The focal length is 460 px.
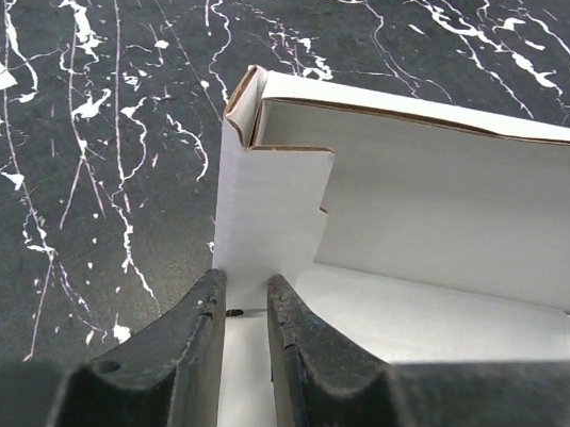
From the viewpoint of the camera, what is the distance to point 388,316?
171mm

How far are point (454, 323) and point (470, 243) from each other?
0.04 metres

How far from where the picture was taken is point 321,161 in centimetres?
11.2

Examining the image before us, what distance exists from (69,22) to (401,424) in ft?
0.86

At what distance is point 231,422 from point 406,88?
0.18 meters

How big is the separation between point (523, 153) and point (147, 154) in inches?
5.62

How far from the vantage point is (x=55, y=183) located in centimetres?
18.4

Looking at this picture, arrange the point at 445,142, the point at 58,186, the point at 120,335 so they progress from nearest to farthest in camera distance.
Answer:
the point at 445,142, the point at 120,335, the point at 58,186

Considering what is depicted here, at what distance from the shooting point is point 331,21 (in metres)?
0.26

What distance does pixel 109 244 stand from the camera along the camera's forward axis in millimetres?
172

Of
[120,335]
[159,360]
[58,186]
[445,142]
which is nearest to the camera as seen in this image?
[159,360]

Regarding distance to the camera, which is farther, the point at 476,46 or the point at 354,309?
the point at 476,46

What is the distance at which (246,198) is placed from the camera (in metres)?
0.12

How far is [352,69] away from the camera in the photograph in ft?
0.80

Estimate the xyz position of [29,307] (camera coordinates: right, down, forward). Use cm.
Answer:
(-9.0, 3.3, 15.5)

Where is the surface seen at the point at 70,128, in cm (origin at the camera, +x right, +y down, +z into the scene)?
(-9.5, -3.8, 20.0)

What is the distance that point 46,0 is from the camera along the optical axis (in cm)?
24.4

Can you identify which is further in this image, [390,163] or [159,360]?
[390,163]

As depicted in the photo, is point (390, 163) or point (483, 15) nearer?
point (390, 163)

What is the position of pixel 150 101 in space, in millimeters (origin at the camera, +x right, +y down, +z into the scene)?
(-63, -52, 214)

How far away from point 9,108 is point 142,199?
0.08 m

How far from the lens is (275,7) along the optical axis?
10.41 inches

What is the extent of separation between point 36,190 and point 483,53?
0.24 metres
